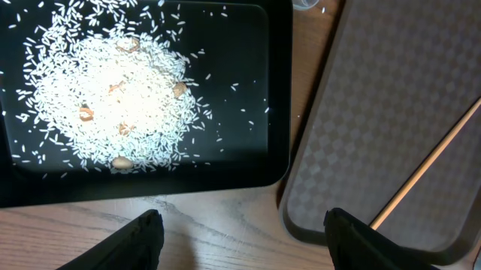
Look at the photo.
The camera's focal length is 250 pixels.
To point right at the black tray at (244, 40), I need to shift 0 centimetres to the right and 5 centimetres up.
Projected onto the approach axis, the distance from the fingertips to the black tray at (244, 40) comes to 19 centimetres.
